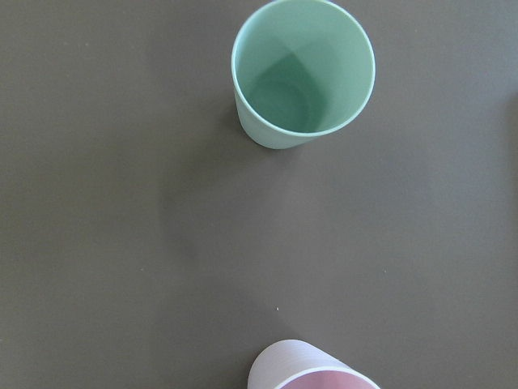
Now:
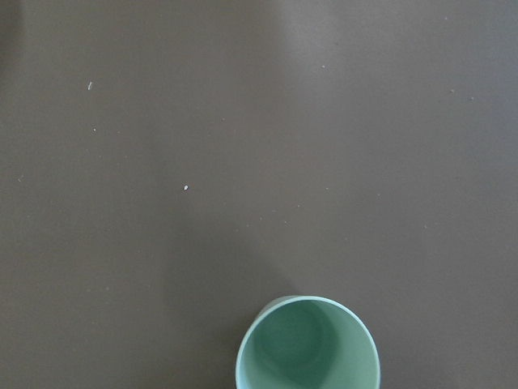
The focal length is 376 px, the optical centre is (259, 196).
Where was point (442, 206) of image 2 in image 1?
[434, 13]
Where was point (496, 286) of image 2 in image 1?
[477, 94]
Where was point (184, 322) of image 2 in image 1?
[169, 87]
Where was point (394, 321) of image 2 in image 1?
[379, 112]
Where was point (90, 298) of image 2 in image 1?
[67, 50]
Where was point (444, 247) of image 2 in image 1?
[432, 51]
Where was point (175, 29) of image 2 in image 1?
out of view
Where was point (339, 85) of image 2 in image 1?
out of view
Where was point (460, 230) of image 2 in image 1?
[448, 38]
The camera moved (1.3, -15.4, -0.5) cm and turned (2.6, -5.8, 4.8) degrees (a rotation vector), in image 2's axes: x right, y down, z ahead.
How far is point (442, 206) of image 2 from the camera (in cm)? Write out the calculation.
Same point in image 1: (434, 13)
Lens distortion: small
Without the rotation = (434, 13) rotated by (-2.6, 5.8, -4.8) degrees = (462, 9)
Disparity in y = 9 − 206 = -197 px
Pixels from centre = 9 − 196 = -187 px
Depth = (focal length × move down − pixels from centre × move ahead) / disparity = (376 × (-15.4) − (-187) × (-0.5)) / (-197) = (-5790.4 − 93.5) / (-197) = -5883.9 / (-197) = 29.9 cm
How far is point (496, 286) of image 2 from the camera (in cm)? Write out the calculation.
Same point in image 1: (477, 94)
Lens distortion: small
Without the rotation = (477, 94) rotated by (-2.6, 5.8, -4.8) degrees = (518, 86)
Disparity in y = 86 − 286 = -200 px
Pixels from centre = 86 − 196 = -110 px
Depth = (focal length × move down − pixels from centre × move ahead) / disparity = (376 × (-15.4) − (-110) × (-0.5)) / (-200) = (-5790.4 − 55) / (-200) = -5845.4 / (-200) = 29.2 cm
